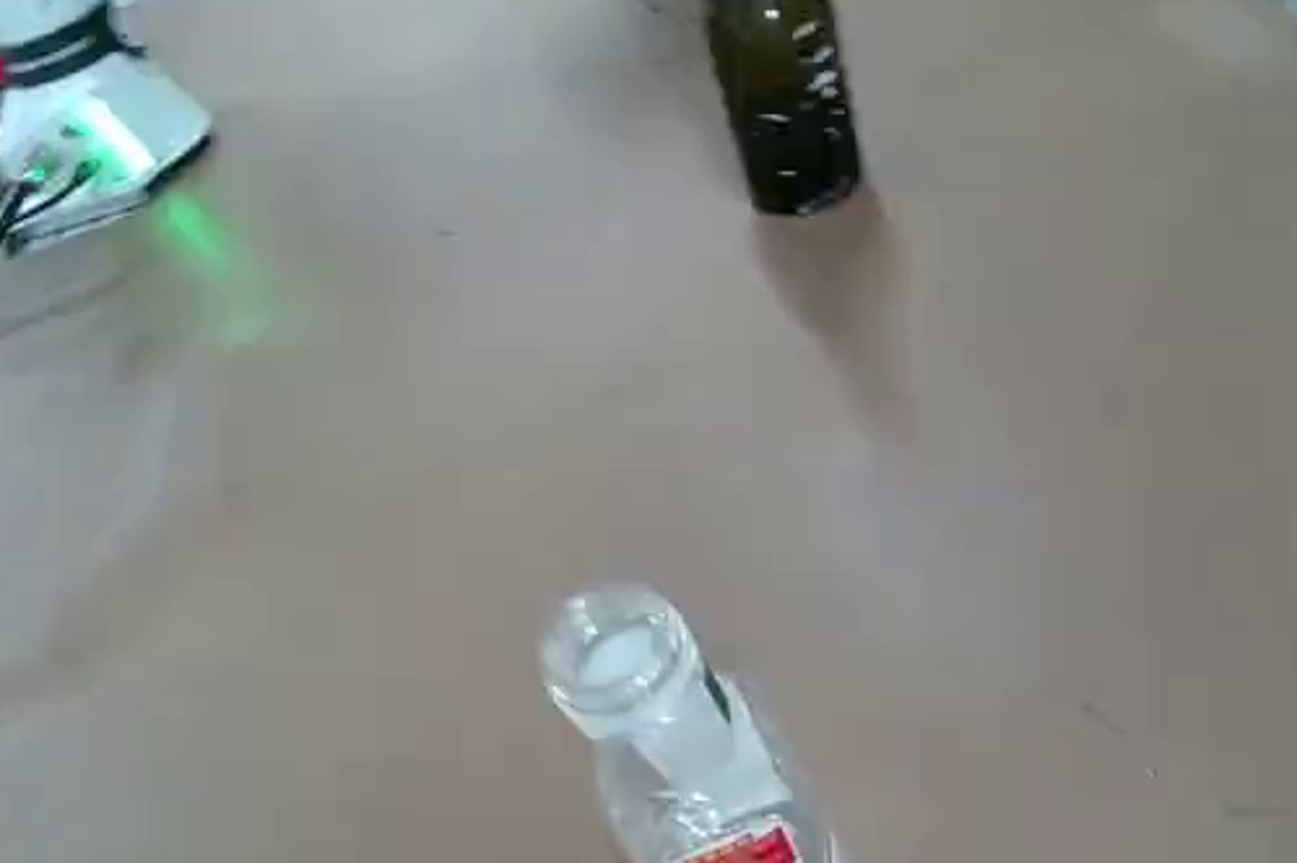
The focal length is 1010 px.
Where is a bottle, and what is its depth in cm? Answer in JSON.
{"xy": [708, 804], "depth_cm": 29.3}
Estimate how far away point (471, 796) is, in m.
0.48
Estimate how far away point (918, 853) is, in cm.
41.4
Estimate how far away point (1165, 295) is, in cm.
57.7
